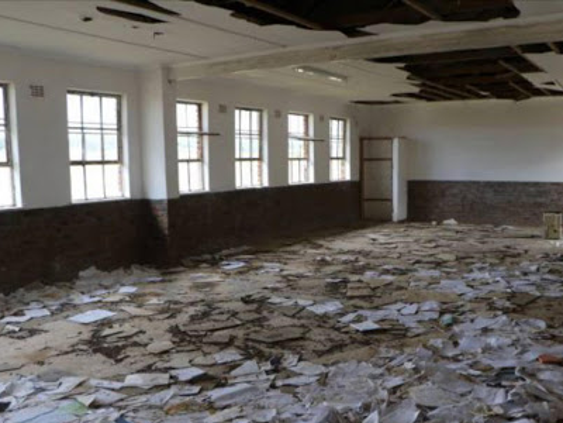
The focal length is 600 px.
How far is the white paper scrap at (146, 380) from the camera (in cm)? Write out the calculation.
Opposite edges: (123, 381), (170, 380)
Actual size ≈ 37.1 cm
Apparent size = √((170 − 123)² + (381 − 380)²) = 47 px
Distance from the camera = focal length × actual size ÷ apparent size = 600 × 37.1 ÷ 47 = 473.6 cm
